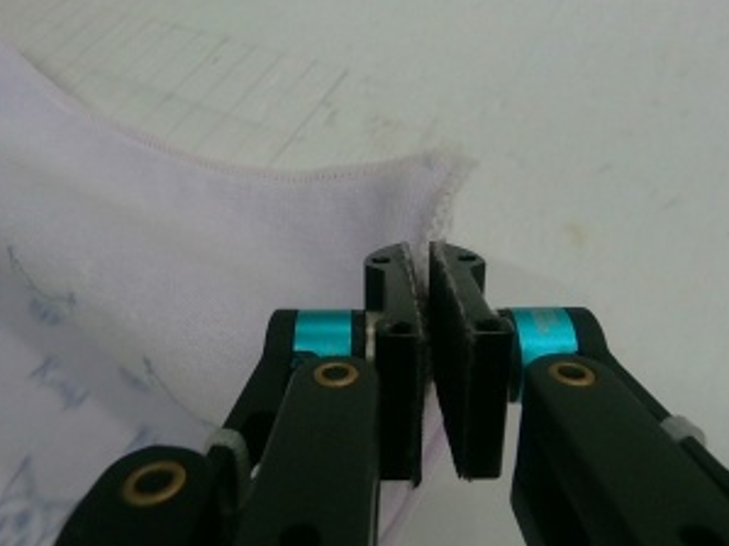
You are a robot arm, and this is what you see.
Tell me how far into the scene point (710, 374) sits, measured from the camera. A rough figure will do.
16 cm

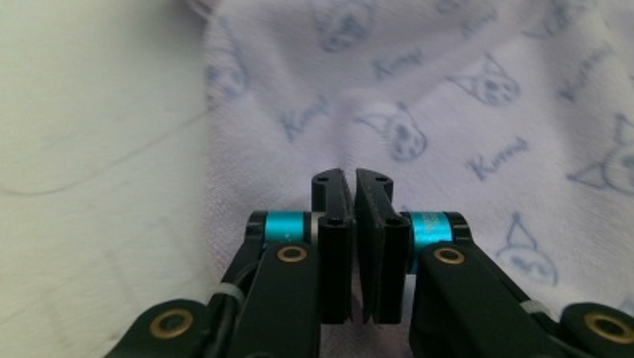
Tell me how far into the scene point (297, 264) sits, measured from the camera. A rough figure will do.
7 cm

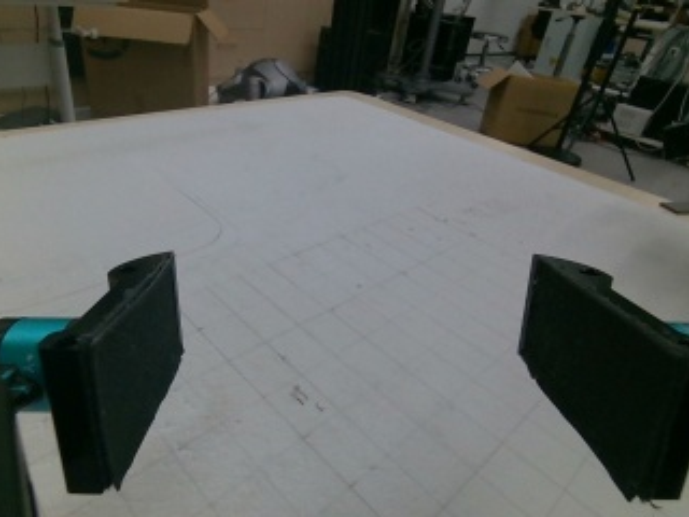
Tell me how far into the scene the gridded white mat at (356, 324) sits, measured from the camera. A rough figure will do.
23 cm

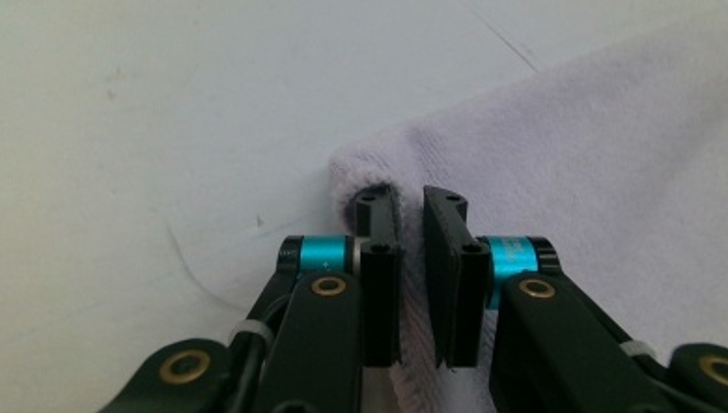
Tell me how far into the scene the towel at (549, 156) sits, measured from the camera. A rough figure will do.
13 cm

